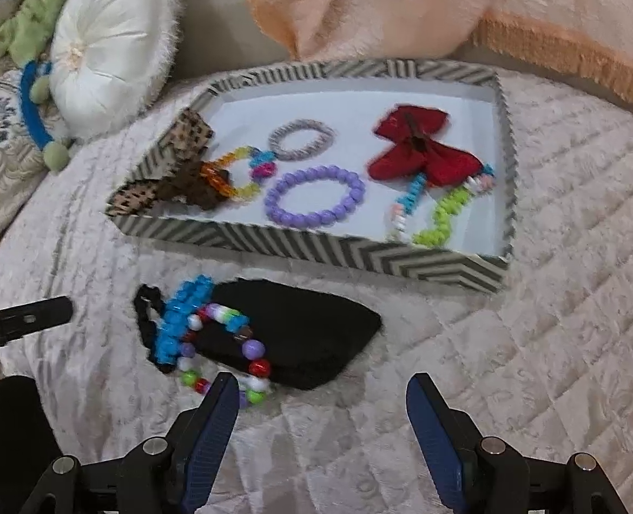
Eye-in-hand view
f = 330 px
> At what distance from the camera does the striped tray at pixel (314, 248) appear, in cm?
19.6
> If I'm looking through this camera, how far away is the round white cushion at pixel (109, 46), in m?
0.391
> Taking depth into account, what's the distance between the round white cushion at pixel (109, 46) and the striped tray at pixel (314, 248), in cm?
52.6
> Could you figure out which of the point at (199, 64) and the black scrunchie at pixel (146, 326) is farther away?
point at (199, 64)
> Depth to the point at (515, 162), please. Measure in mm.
177
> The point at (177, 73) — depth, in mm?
580
